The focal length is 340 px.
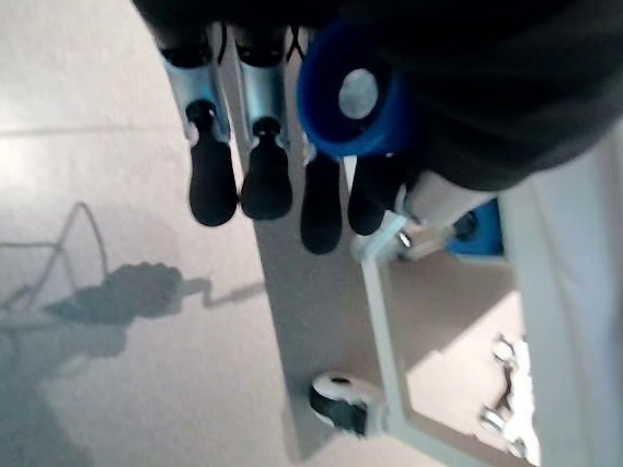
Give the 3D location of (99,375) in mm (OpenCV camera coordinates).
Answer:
(-294, 197, 458)

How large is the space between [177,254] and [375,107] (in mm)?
506

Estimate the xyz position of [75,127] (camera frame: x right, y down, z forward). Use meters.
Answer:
(-0.328, -0.146, 0.483)

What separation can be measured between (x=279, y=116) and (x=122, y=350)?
0.479 m

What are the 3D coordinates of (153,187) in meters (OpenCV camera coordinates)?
(-0.242, -0.070, 0.528)

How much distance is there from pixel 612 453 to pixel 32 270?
0.593 m

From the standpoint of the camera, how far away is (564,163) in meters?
0.075

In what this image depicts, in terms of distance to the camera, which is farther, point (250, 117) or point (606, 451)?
point (606, 451)

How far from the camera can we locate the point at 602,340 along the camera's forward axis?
18.3cm

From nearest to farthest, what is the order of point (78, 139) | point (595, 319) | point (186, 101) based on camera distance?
1. point (186, 101)
2. point (595, 319)
3. point (78, 139)

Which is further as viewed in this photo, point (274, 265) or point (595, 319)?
point (274, 265)

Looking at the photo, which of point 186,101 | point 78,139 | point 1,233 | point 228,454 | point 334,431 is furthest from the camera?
point 334,431

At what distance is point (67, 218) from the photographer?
0.463 meters

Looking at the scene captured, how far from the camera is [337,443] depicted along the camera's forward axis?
659 mm

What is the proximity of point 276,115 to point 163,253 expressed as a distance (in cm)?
45.2

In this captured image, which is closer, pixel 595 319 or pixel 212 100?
pixel 212 100

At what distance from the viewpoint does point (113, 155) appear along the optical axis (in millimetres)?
504

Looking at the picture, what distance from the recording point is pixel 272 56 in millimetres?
122

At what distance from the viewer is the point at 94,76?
50.6cm

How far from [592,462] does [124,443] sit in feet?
1.757

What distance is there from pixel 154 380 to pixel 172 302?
0.116 metres

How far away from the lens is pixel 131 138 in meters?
0.520

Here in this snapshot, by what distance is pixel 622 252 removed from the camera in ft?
0.565
